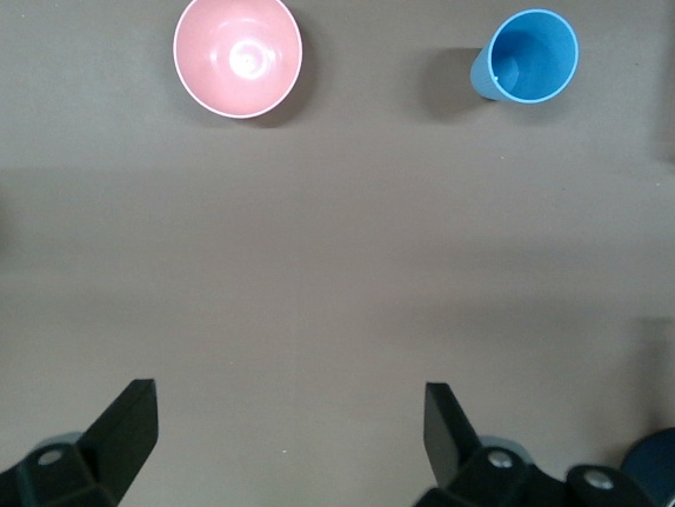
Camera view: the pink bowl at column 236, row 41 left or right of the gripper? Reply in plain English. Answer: To center on the pink bowl, the arm must translate left.
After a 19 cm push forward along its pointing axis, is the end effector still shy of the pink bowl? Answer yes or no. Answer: Yes
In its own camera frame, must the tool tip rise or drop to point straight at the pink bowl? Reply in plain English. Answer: Going by the hand-eye camera, the hand must shift toward the pink bowl up.
